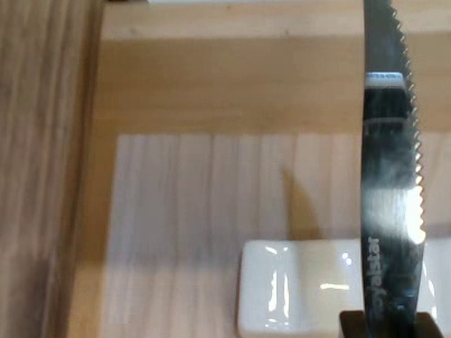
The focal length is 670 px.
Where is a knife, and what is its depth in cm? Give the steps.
Location: (391, 191)
Opposite edges: (360, 189), (421, 189)
Apparent size = 421 - 360 = 61 px
Actual size: about 1.5 cm
Depth = focal length * actual size / apparent size = 670 * 1.5 / 61 = 16.5 cm
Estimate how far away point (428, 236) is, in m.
0.306
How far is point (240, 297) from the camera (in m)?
0.292
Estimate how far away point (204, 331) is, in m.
0.308
